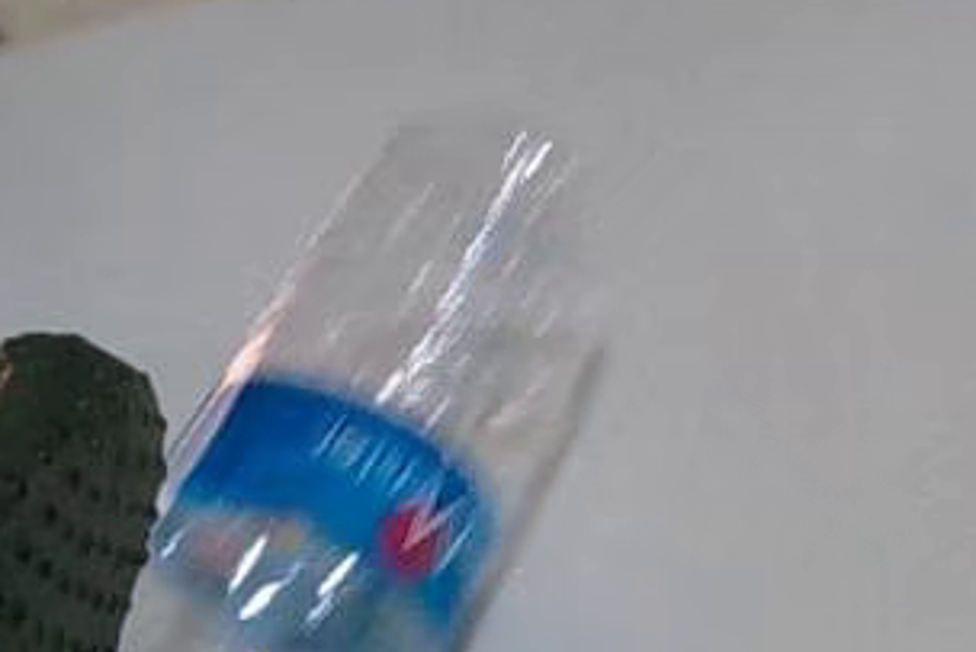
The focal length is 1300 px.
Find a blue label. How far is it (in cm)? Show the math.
Location: (319, 505)
Edge pixels: (196, 461), (471, 598)
Size in the image = sqrt((471 - 196)^2 + (598 - 461)^2) = 307 px
Physical size: about 4.9 cm
Distance = focal length * physical size / size in the image = 1300 * 4.9 / 307 = 20.7 cm
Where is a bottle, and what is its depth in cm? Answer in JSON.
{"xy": [377, 441], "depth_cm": 20.1}
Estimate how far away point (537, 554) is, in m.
0.230
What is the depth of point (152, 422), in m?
0.099
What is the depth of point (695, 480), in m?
0.236
